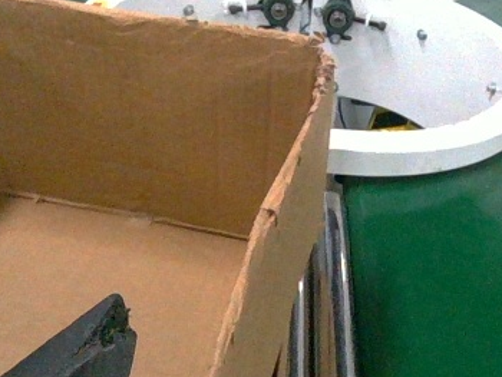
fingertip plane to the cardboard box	345 millimetres
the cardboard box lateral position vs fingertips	Left: 159 millimetres
